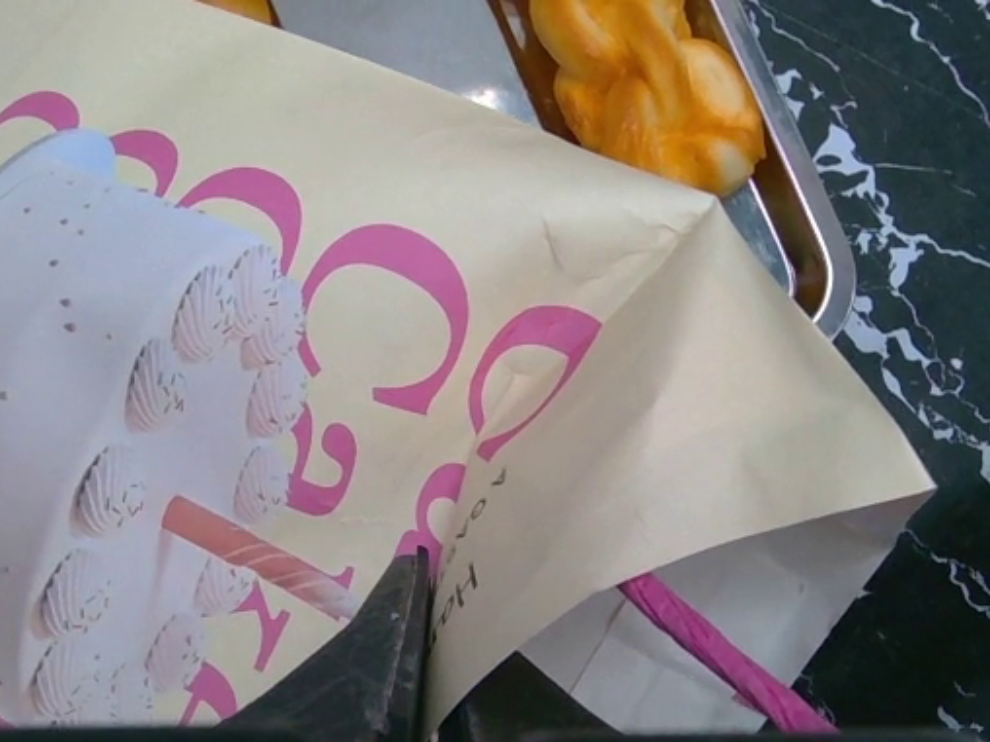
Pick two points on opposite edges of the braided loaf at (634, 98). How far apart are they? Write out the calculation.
True size ~ 7.4 cm
Edge pixels: (556, 98), (753, 98)
Size in the image = 753 - 556 = 197 px
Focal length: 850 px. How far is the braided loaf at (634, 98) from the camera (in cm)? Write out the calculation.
Depth = focal length * true size / size in the image = 850 * 7.4 / 197 = 31.9 cm
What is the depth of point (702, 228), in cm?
11.9
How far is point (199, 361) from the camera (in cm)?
15.2
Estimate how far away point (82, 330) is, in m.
0.152
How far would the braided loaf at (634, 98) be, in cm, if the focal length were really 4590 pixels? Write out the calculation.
Depth = focal length * true size / size in the image = 4590 * 7.4 / 197 = 172.4 cm
